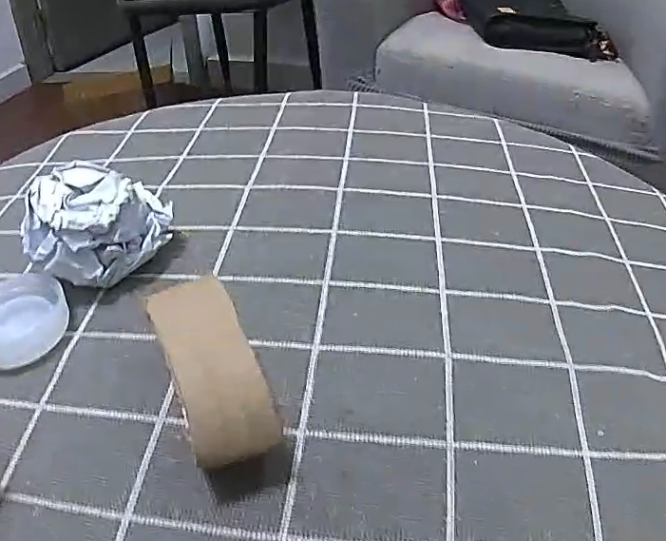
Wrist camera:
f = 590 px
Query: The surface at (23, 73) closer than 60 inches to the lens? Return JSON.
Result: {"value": false}
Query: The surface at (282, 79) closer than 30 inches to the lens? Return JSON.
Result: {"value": false}
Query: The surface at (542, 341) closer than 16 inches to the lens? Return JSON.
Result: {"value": true}
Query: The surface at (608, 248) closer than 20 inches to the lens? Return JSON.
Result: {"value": true}
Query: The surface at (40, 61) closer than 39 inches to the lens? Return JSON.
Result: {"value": false}
